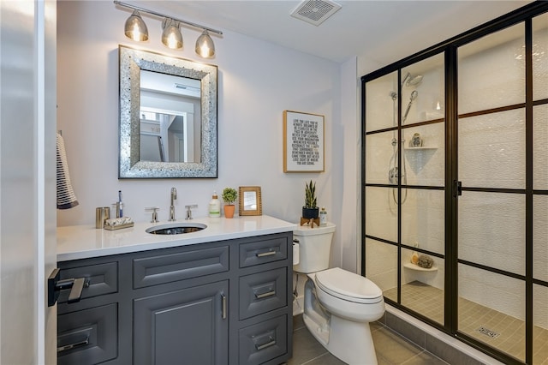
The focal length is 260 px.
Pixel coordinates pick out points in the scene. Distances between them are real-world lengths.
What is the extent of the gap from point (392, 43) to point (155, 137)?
1.95 metres

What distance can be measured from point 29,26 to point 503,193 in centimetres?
224

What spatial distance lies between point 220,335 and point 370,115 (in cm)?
211

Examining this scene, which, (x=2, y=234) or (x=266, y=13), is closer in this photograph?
(x=2, y=234)

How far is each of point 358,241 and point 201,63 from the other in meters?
1.97

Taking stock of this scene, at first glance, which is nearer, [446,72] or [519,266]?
[519,266]

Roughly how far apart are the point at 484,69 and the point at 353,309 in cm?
181

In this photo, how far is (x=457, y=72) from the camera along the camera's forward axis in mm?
1820

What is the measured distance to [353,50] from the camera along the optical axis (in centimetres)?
226

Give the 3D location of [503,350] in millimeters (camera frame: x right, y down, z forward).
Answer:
(1380, 1010, 1559)

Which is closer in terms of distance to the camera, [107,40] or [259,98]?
[107,40]

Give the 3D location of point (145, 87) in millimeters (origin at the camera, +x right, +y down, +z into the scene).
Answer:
(-825, -610, 1674)

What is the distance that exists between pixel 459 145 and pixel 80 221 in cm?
249

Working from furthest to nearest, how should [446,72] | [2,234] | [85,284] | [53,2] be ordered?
[446,72]
[85,284]
[53,2]
[2,234]

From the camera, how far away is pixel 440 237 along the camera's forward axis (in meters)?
1.93

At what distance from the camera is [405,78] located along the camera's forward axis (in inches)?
86.0

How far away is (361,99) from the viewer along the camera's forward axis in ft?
7.91

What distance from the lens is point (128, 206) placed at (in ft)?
5.37

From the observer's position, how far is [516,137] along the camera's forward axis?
5.16ft

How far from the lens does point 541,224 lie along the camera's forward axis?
58.0 inches

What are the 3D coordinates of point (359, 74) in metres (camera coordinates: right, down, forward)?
(0.78, -0.98, 2.38)

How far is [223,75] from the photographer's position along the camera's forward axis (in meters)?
1.94

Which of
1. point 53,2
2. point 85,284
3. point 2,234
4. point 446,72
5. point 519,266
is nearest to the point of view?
point 2,234
